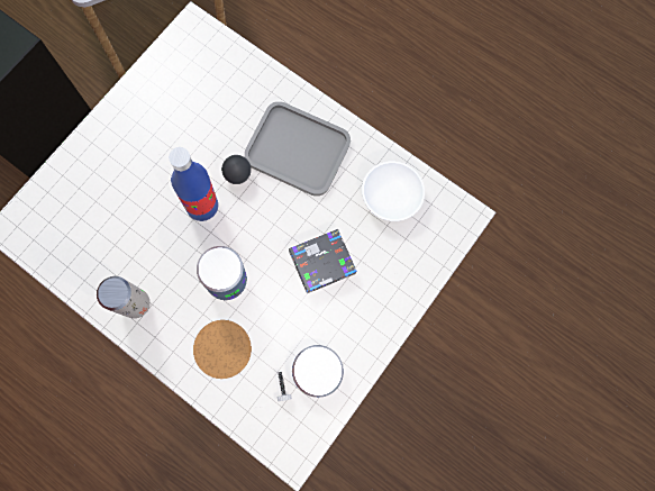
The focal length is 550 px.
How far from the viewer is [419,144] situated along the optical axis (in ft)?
6.38

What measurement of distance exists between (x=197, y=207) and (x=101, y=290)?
20.3 cm

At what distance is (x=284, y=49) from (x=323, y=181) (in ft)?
3.74

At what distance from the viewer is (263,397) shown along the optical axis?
36.41 inches

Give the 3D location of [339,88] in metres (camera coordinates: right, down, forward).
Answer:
(0.042, -0.554, 1.969)

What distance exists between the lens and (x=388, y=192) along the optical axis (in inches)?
40.18

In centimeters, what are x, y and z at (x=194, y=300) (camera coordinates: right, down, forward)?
(-23.2, 9.6, 95.1)

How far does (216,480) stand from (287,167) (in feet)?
3.58

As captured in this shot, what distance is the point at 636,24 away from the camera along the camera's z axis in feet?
6.95

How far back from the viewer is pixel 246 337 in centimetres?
94.0

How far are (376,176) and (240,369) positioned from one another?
418mm

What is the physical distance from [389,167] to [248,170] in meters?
0.25

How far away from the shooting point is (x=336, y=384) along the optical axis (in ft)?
2.97

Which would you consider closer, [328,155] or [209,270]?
[209,270]

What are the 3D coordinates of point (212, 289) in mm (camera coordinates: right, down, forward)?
(-179, 68, 850)

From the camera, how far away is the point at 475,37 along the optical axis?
6.744 ft

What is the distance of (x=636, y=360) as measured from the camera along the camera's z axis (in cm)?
183.7

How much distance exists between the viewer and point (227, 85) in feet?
3.44

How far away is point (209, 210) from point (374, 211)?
291 millimetres
